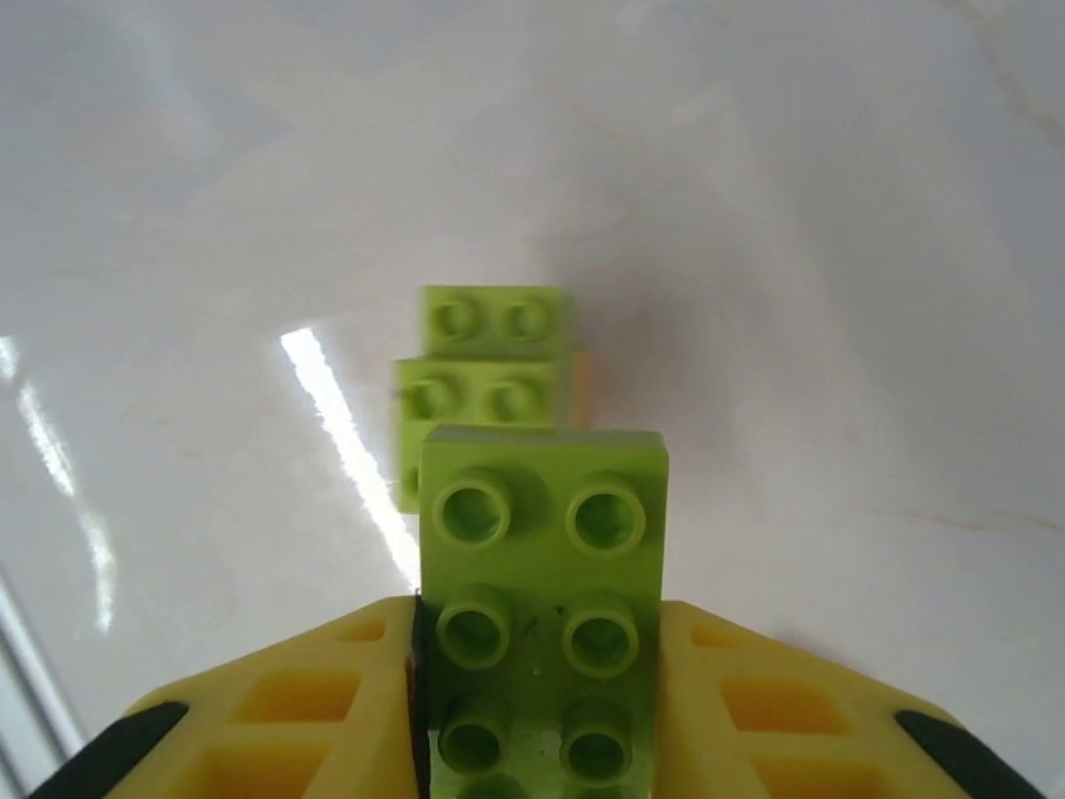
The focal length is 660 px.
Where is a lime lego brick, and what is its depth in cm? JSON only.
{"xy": [441, 390], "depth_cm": 14.5}
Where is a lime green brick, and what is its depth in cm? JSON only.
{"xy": [541, 520], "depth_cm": 8.2}
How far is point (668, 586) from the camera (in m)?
0.22
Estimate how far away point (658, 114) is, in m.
0.21
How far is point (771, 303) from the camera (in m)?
0.21
